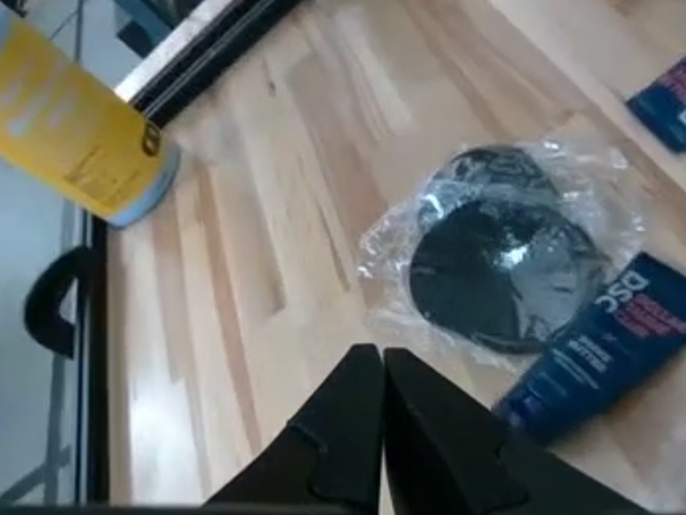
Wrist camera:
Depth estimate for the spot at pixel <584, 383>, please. 26.7cm
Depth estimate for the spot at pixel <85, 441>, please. 47.3cm
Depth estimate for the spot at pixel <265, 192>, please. 51.7cm
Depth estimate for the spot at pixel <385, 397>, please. 8.8cm
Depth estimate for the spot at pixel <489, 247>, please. 33.2cm
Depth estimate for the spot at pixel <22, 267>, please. 313.6cm
